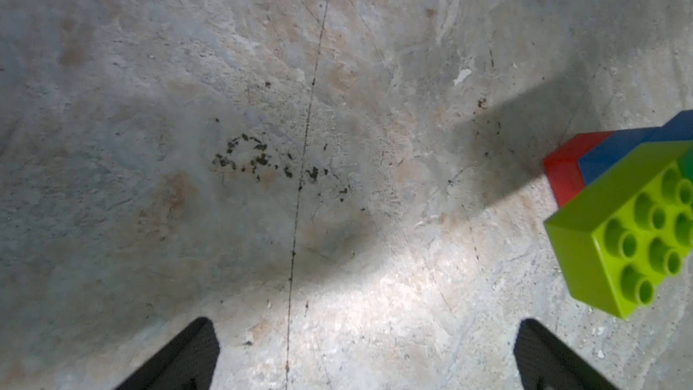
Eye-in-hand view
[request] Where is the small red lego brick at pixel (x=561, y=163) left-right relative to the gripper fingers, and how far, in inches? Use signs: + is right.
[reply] 3.9
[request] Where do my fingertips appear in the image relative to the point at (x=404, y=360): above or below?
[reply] above
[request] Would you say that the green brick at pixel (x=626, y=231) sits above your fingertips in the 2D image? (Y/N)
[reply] Y
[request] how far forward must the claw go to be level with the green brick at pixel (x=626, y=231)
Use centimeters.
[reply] 1.7
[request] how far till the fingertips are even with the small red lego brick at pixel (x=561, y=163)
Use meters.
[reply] 0.076
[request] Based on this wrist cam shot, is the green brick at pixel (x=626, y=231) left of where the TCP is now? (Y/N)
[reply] N
